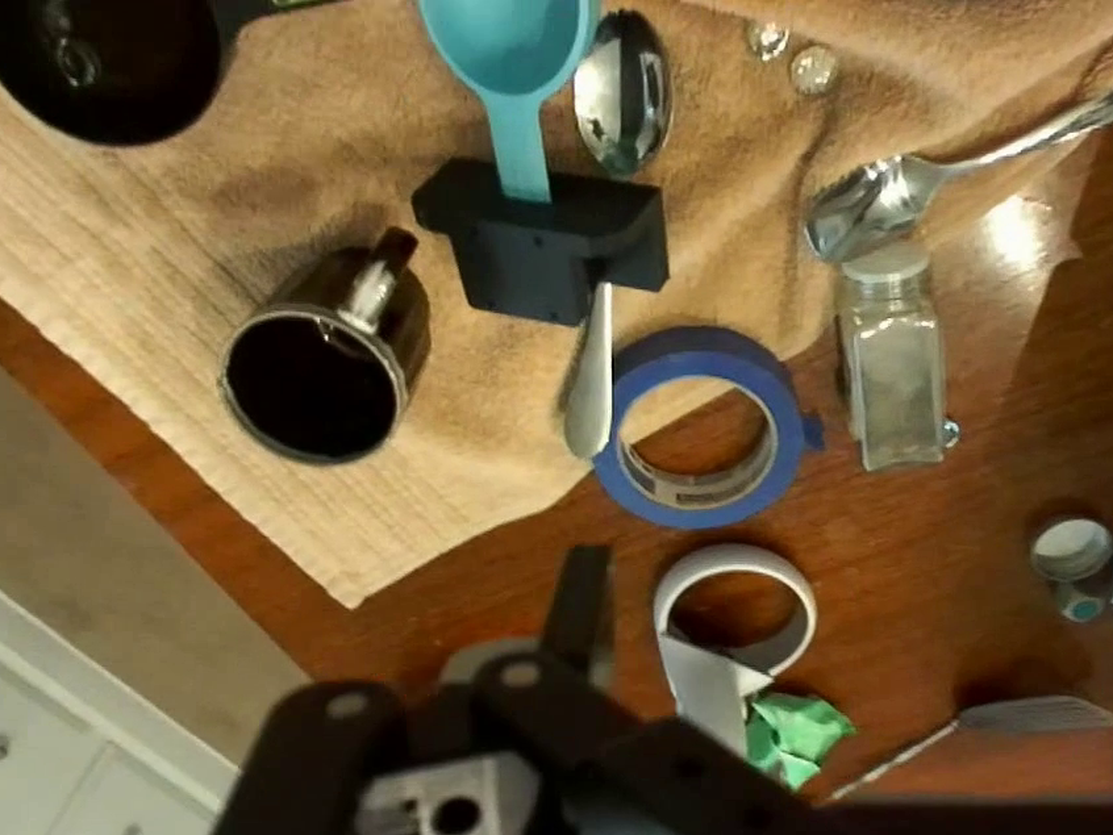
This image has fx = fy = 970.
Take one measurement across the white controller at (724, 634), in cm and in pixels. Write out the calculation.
True size ≈ 9.3 cm
Edge pixels: (654, 595), (785, 669)
Apparent size = sqrt((785 - 654)^2 + (669 - 595)^2) = 150 px
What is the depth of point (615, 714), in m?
0.10
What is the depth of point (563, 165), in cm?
42.8
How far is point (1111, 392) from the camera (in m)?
0.49
